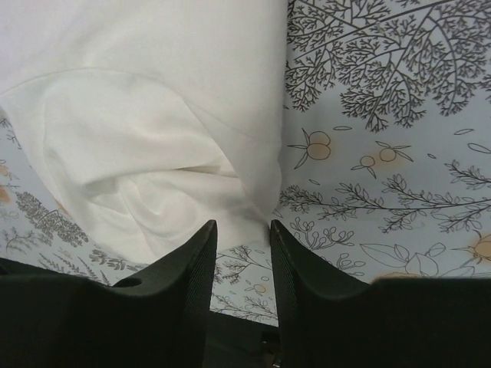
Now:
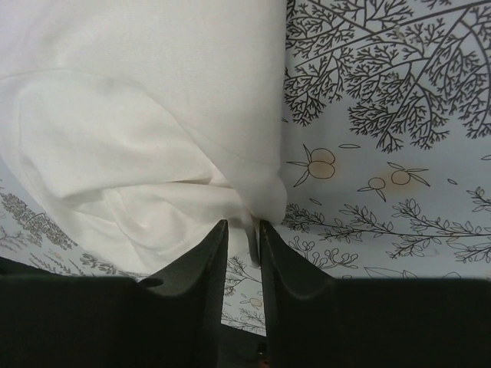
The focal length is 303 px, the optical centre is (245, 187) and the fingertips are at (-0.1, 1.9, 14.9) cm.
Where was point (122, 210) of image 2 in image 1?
[137, 198]
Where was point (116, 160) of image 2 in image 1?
[135, 148]
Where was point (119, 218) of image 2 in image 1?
[133, 207]
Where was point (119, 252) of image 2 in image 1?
[129, 244]
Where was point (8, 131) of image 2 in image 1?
[29, 128]
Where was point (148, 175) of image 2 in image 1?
[162, 162]
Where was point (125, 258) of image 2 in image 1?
[135, 250]
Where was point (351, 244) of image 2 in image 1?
[347, 221]
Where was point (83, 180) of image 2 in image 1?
[103, 167]
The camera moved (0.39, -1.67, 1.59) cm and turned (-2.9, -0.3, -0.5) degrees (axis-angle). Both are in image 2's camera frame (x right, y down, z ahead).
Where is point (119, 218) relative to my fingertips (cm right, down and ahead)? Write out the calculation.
Same point in image 1: (133, 207)
Lens distortion: small
Without the rotation = (133, 207) rotated by (2.9, 0.3, 0.5) degrees = (135, 191)
Disparity in y = 191 - 218 = -27 px
Pixels from centre = 191 - 187 = 4 px
Depth = (focal length · move down - pixels from centre · move ahead) / disparity = (303 · (-1.67) - 4 · 1.59) / (-27) = (-506.01 - 6.36) / (-27) = -512.37 / (-27) = 19.0 cm
Right of the camera = (x - centre x) · depth / focal length = (119 - 245) · 19.0 / 303 = -7.9 cm
Down from the camera = (y - centre y) · depth / focal length = (218 - 187) · 19.0 / 303 = 1.9 cm
From the fingertips = (right, down, depth) - fingertips = (-7.9, 1.9, 19.0) - (-0.1, 1.9, 14.9) = (-7.8, 0.0, 4.1) cm
Between the fingers? no
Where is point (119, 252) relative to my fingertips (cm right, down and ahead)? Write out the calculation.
Same point in image 1: (129, 244)
Lens distortion: small
Without the rotation = (129, 244) rotated by (2.9, 0.3, 0.5) degrees = (131, 227)
Disparity in y = 227 - 252 = -25 px
Pixels from centre = 227 - 187 = 40 px
Depth = (focal length · move down - pixels from centre · move ahead) / disparity = (303 · (-1.67) - 40 · 1.59) / (-25) = (-506.01 - 63.6) / (-25) = -569.61 / (-25) = 22.8 cm
Right of the camera ≈ -9.6 cm
Down from the camera ≈ 5.0 cm
From the fingertips = (right, down, depth) - fingertips = (-9.6, 5.0, 22.8) - (-0.1, 1.9, 14.9) = (-9.5, 3.1, 7.9) cm
Between the fingers? no
